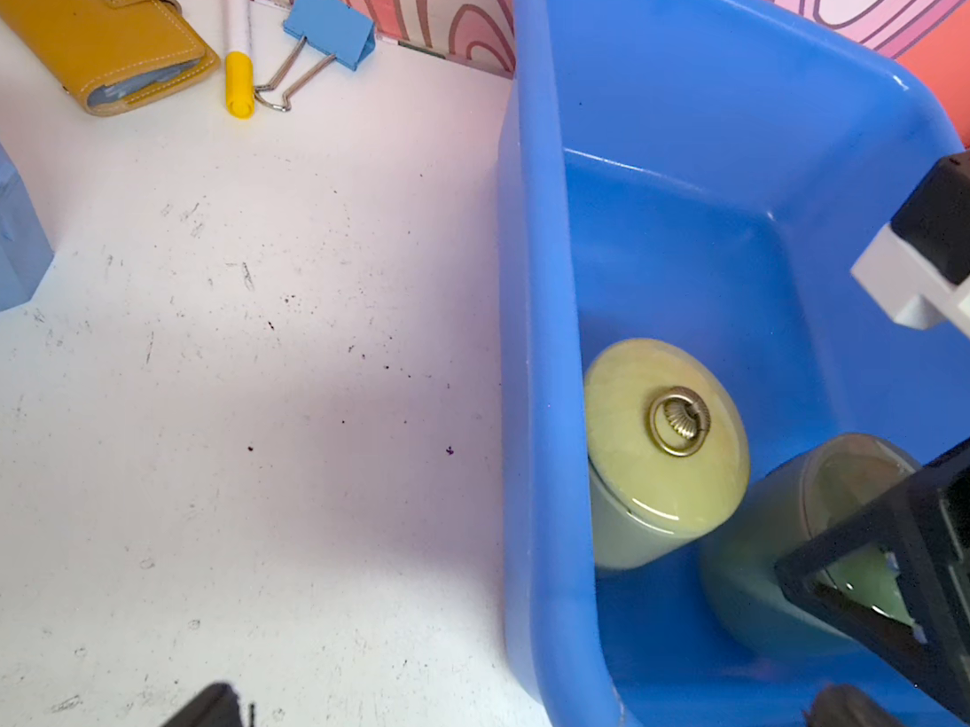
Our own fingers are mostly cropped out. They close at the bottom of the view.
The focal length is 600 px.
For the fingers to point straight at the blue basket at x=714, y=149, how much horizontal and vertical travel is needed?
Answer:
right by 13.9 cm, then up by 3.4 cm
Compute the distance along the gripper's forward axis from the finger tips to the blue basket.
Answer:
about 39.9 cm
